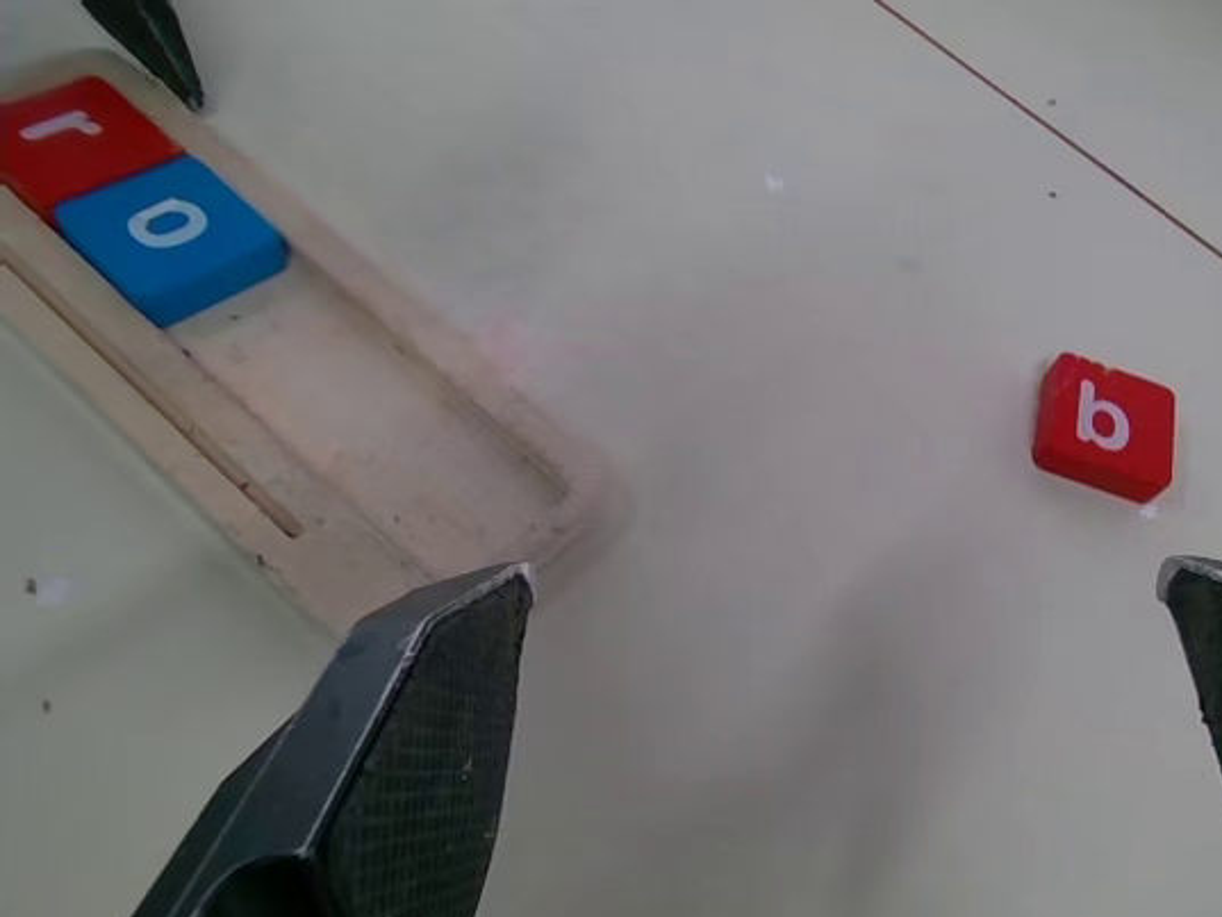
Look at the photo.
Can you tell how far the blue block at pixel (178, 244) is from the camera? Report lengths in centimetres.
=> 17.8cm
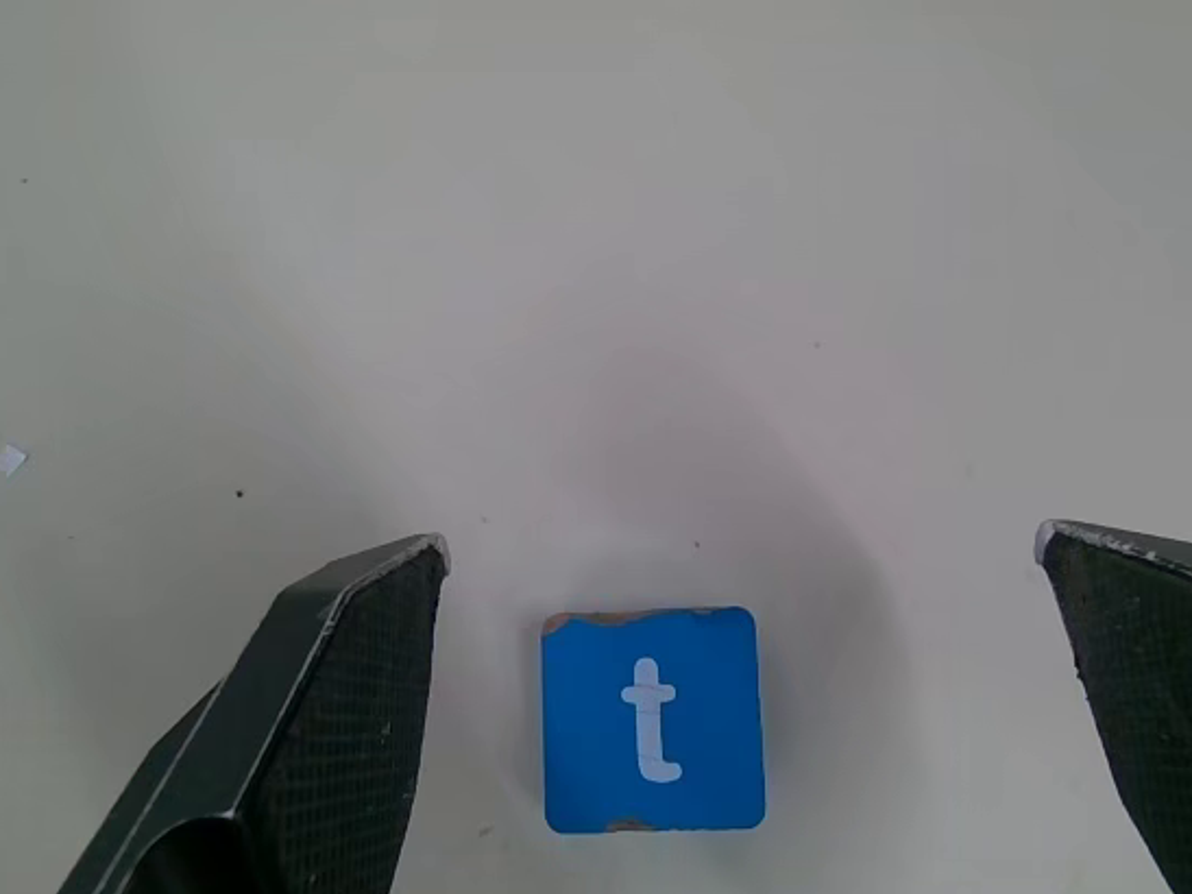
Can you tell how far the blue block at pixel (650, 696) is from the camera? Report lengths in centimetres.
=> 11.2cm
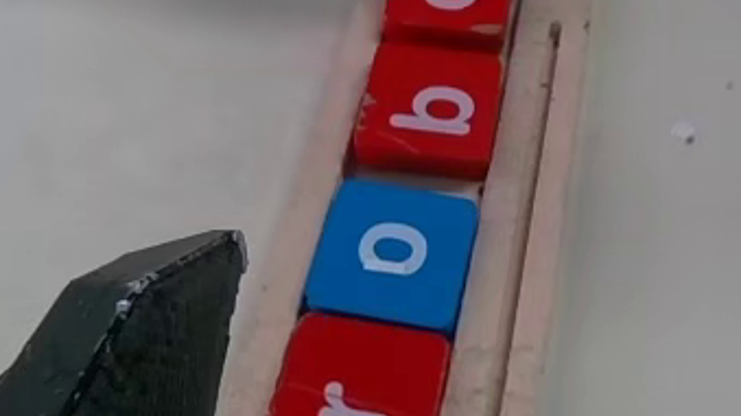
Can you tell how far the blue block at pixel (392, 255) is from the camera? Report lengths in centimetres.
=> 17.7cm
